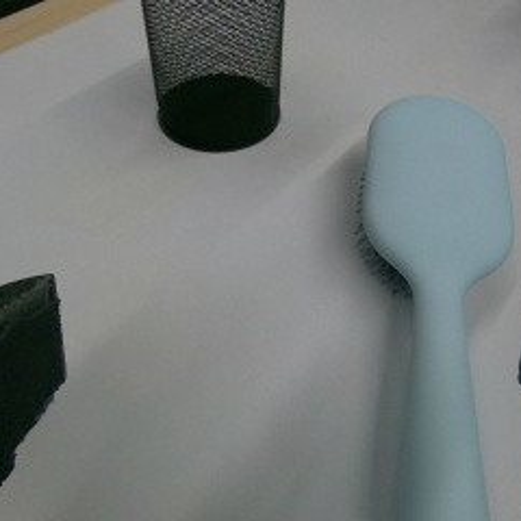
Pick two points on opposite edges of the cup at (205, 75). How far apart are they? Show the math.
True span ≈ 7.5 cm
Opposite edges: (153, 75), (278, 75)
Span in pixels = 278 − 153 = 125 px
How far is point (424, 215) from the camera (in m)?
0.218
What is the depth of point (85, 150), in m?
0.301
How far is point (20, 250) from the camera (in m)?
0.250
